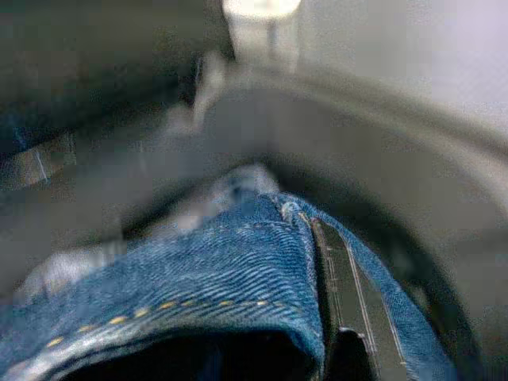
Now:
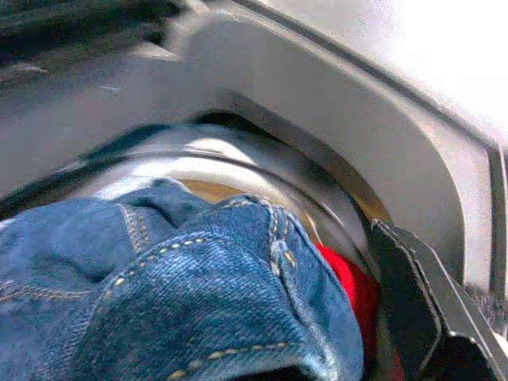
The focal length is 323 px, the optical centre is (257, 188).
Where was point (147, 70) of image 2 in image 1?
[169, 147]
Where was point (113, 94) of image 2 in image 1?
[139, 172]
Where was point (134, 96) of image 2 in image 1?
[160, 172]
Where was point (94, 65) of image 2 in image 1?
[118, 149]
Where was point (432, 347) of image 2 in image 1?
on the gripper
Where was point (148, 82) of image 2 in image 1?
[172, 157]
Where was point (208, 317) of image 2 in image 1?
moved
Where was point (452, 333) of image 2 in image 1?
on the gripper
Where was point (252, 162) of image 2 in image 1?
hidden
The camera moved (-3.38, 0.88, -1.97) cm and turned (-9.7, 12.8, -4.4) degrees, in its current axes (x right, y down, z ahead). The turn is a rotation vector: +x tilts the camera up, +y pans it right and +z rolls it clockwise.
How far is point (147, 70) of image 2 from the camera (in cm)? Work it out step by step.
Same point in image 1: (169, 147)
Lens distortion: small
With the camera's turn undone = (169, 147) rotated by (9.7, -12.8, 4.4) degrees = (86, 72)
Parallax in x = 86 - 147 = -61 px
Pixels from centre = 86 - 257 = -171 px
Depth = (focal length * move right - pixels from centre * move ahead) / parallax = (323 * (-3.38) - (-171) * (-1.97)) / (-61) = (-1091.74 - 336.87) / (-61) = -1428.61 / (-61) = 23.4 cm
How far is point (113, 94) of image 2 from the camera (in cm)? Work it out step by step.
Same point in image 1: (139, 172)
Lens distortion: small
With the camera's turn undone = (139, 172) rotated by (9.7, -12.8, 4.4) degrees = (48, 97)
Parallax in x = 48 - 113 = -65 px
Pixels from centre = 48 - 257 = -209 px
Depth = (focal length * move right - pixels from centre * move ahead) / parallax = (323 * (-3.38) - (-209) * (-1.97)) / (-65) = (-1091.74 - 411.73) / (-65) = -1503.47 / (-65) = 23.1 cm
